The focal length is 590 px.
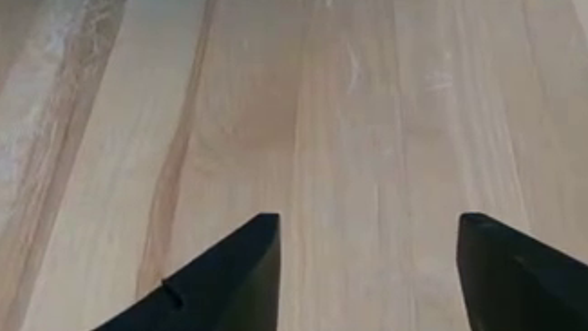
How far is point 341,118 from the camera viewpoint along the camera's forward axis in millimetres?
257

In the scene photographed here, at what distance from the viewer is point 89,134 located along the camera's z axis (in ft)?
0.846

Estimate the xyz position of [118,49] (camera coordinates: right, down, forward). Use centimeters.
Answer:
(-8.6, -5.7, 28.7)

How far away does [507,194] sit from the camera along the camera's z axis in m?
0.231

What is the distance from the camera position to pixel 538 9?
0.290 meters

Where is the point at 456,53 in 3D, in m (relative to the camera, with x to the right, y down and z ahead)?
(0.078, -0.054, 0.275)

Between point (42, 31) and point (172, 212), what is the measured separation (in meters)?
0.133

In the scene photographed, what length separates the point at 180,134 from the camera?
256 millimetres

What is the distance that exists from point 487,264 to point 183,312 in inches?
1.92

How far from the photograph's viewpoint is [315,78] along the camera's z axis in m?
0.271

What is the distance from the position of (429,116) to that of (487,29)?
6.4 centimetres

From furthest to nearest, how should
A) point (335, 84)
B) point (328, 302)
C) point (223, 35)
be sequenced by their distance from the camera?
point (223, 35) → point (335, 84) → point (328, 302)

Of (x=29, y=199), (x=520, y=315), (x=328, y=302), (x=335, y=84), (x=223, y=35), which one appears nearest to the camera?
(x=520, y=315)

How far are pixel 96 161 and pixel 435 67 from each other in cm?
15.7

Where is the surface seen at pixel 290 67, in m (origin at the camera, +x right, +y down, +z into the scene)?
(-0.002, -0.046, 0.275)

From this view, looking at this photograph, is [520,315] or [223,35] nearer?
[520,315]

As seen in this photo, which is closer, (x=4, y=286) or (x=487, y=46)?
(x=4, y=286)

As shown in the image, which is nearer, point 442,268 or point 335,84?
point 442,268

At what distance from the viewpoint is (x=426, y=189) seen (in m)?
0.235

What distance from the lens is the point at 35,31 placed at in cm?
29.7

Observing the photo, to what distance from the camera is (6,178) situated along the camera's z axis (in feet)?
0.809

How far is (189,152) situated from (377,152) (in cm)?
7.9

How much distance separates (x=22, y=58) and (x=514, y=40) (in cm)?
24.0
